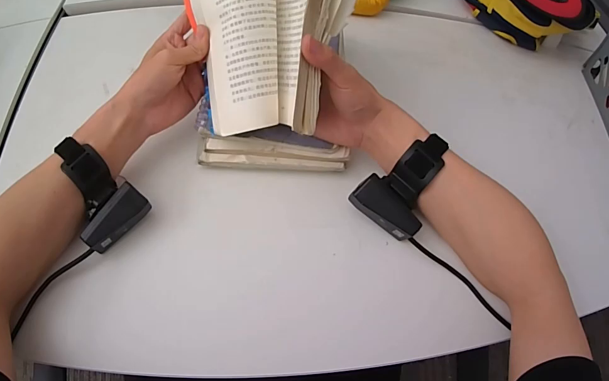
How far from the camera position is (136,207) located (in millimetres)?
327

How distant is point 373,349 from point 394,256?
0.309 ft

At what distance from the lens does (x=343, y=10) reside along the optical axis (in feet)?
1.005

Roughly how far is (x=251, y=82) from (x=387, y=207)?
0.170m

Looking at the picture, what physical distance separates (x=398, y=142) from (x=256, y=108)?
13.5 centimetres

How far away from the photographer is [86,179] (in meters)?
0.301

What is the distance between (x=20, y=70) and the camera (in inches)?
15.89

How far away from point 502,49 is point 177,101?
0.523 m

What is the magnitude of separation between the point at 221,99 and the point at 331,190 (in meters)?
0.140

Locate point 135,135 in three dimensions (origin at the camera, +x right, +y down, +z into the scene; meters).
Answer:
(-0.161, -0.052, 0.341)

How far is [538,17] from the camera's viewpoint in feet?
1.609

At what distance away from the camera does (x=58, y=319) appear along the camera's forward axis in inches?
11.43

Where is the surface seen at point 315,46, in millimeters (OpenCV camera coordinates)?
(9, -110, 282)

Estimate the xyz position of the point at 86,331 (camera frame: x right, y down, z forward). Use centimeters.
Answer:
(-19.3, 12.8, 29.0)

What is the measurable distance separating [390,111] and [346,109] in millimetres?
44

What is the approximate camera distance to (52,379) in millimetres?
342

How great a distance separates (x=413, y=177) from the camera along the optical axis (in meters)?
0.345

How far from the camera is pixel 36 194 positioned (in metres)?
0.268
